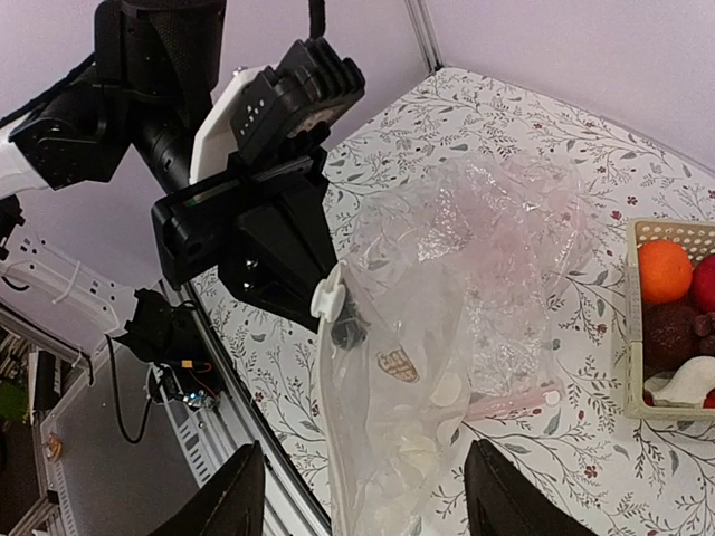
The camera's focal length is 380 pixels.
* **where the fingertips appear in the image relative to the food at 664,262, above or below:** below
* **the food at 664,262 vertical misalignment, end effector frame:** down 42mm
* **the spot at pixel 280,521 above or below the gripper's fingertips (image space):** below
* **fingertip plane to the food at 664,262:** 218mm
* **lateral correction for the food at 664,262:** right
